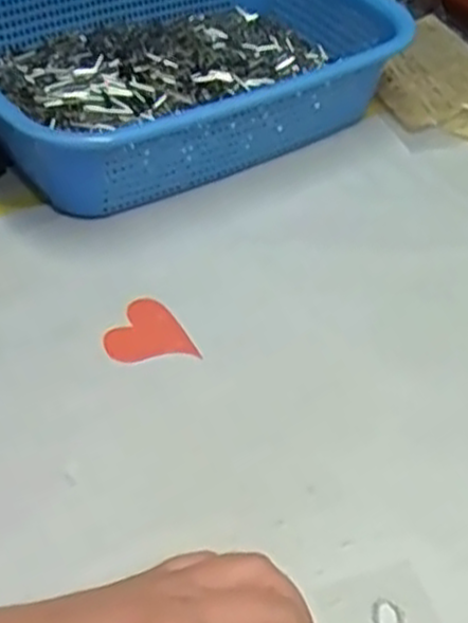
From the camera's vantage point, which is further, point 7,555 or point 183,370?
point 183,370

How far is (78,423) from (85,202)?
148 mm

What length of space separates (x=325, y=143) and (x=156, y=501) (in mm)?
289

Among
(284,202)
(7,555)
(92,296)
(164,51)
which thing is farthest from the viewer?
(164,51)

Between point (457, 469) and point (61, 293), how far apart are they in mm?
226

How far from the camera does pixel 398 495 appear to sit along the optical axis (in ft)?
1.190

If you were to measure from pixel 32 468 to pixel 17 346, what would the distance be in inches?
2.97

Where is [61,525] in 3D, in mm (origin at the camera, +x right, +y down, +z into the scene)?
(-73, 91, 346)

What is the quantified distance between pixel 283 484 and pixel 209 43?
35.0 cm

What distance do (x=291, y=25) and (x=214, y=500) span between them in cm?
39.4

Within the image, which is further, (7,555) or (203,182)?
(203,182)

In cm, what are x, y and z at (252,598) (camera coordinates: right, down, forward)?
(0.7, 10.3, 29.1)

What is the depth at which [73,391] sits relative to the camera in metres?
0.394

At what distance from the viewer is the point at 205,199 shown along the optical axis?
1.624ft

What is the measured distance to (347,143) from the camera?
1.775 ft

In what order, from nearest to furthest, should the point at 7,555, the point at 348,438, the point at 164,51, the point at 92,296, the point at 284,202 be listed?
the point at 7,555, the point at 348,438, the point at 92,296, the point at 284,202, the point at 164,51

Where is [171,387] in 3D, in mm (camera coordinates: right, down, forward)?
(-31, 38, 400)

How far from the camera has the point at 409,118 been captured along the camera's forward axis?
0.564 m

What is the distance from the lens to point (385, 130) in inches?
21.60

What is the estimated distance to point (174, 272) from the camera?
44.3cm

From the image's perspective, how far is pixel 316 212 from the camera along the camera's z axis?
48.4 centimetres

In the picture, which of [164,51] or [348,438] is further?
[164,51]

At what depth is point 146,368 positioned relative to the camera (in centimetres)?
40.9
